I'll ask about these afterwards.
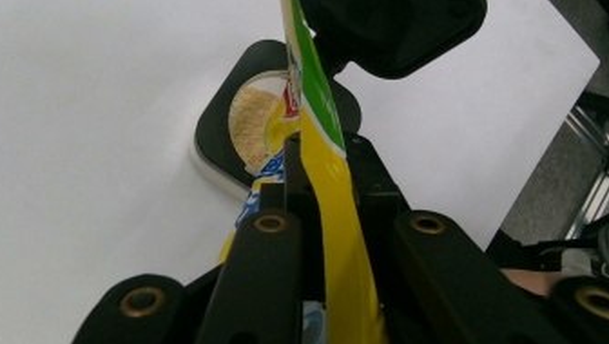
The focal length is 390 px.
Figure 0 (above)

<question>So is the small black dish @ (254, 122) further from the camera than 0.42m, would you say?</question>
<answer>no</answer>
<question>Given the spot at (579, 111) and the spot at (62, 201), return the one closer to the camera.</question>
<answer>the spot at (62, 201)</answer>
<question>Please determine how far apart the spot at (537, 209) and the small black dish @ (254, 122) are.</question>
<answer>~1.317m</answer>
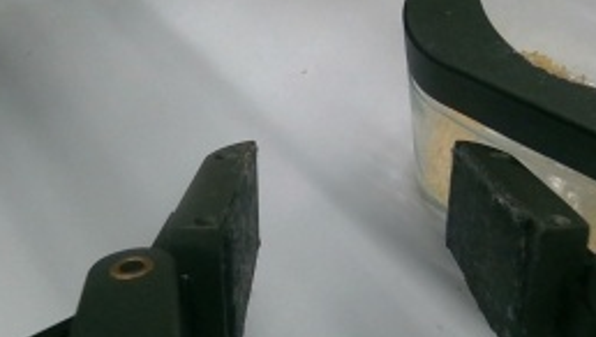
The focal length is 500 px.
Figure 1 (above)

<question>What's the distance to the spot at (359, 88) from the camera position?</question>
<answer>~0.199m</answer>
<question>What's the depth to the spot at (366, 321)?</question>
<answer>~0.158m</answer>
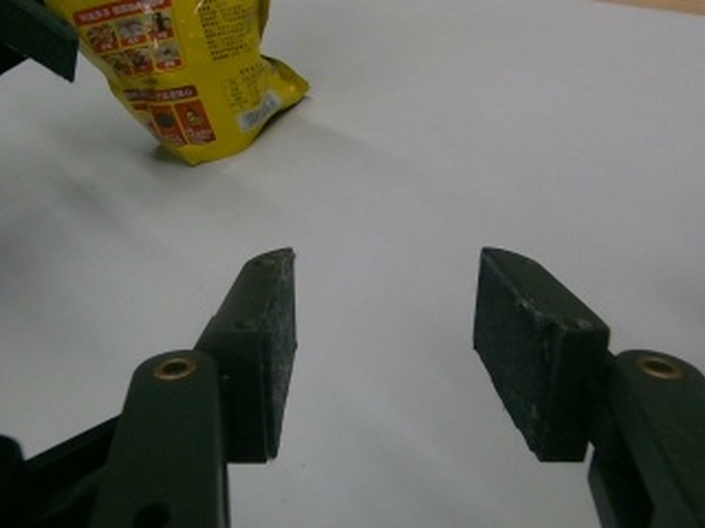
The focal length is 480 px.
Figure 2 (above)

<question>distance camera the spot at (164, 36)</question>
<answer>~0.251m</answer>
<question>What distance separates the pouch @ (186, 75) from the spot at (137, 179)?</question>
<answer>~0.081m</answer>
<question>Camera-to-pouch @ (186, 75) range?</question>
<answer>~0.261m</answer>
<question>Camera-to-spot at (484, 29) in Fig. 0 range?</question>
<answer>~0.352m</answer>
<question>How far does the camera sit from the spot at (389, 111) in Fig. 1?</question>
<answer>~0.191m</answer>
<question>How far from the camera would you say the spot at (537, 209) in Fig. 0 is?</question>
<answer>~1.273m</answer>
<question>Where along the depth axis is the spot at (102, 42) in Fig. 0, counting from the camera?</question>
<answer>~0.247m</answer>
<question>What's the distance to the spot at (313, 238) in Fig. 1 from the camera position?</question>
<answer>~0.176m</answer>
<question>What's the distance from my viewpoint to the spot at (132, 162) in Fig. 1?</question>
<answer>~0.210m</answer>
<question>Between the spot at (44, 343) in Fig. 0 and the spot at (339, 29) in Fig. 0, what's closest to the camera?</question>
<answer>the spot at (339, 29) in Fig. 0</answer>
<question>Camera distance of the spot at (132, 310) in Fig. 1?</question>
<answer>~0.061m</answer>
